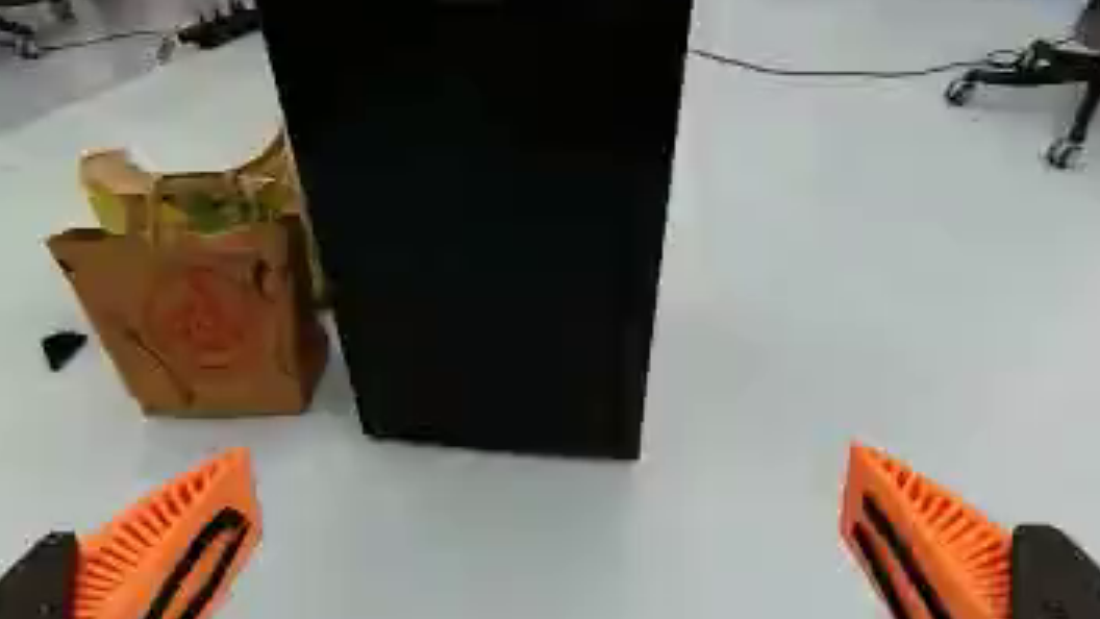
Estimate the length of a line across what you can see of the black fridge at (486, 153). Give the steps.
True span ≈ 43.7 cm
Edge pixels: (289, 132), (671, 174)
Span in the image = √((671 − 289)² + (174 − 132)²) = 384 px
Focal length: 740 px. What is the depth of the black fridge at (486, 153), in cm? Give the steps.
Depth = focal length × true span ÷ span in the image = 740 × 43.7 ÷ 384 = 84.2 cm
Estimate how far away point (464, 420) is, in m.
1.141
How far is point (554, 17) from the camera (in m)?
0.730
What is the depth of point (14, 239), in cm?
163.3
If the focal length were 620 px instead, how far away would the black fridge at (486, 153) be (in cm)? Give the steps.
Depth = focal length × true span ÷ span in the image = 620 × 43.7 ÷ 384 = 70.6 cm
